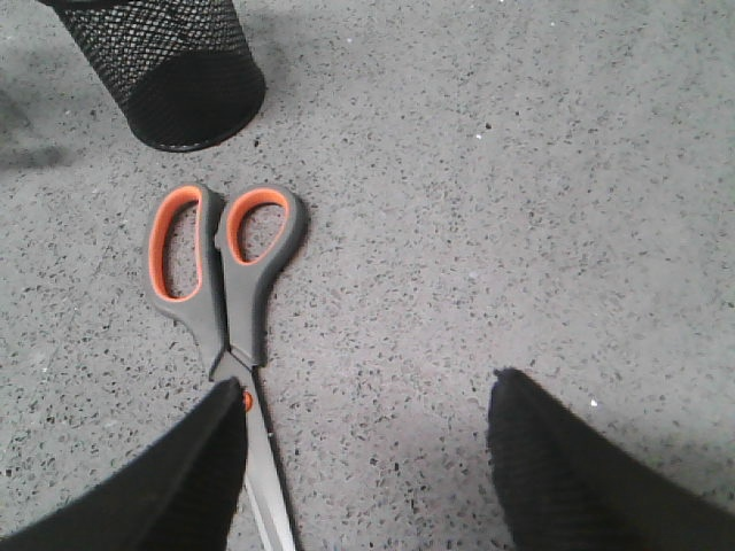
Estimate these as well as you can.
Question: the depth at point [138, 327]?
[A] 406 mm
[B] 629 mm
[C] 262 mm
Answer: C

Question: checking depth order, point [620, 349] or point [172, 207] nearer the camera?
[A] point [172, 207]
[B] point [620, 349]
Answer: B

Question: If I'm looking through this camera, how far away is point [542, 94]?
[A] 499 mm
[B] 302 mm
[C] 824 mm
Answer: B

